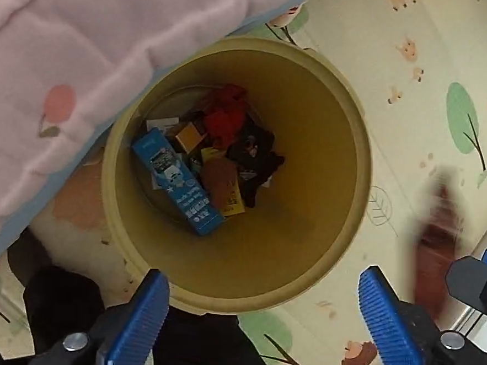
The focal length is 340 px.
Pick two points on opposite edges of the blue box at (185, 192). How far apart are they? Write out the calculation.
Actual size ≈ 17.5 cm
Opposite edges: (143, 136), (213, 229)
Apparent size = √((213 − 143)² + (229 − 136)²) = 116 px
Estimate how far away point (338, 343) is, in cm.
77.0
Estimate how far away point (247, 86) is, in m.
0.496
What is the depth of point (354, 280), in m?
0.742
